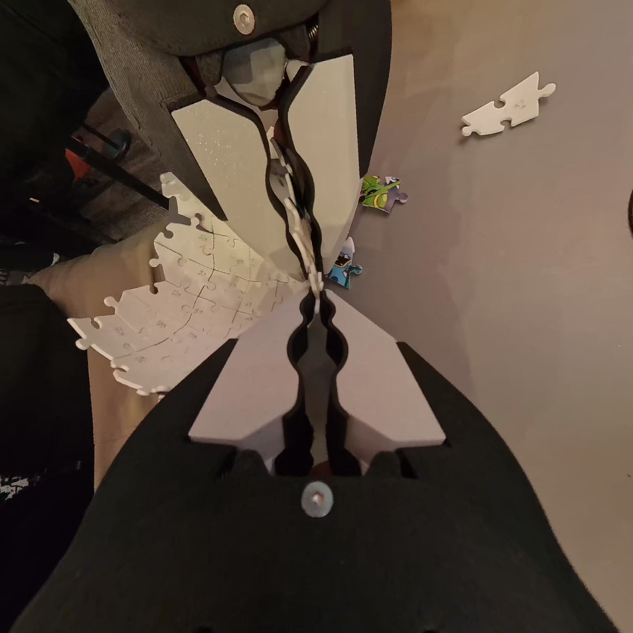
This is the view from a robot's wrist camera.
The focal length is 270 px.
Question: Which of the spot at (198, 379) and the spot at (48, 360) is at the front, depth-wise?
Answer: the spot at (198, 379)

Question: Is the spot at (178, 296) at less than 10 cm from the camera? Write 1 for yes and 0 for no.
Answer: 0

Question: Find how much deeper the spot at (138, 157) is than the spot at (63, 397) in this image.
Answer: ~134 cm

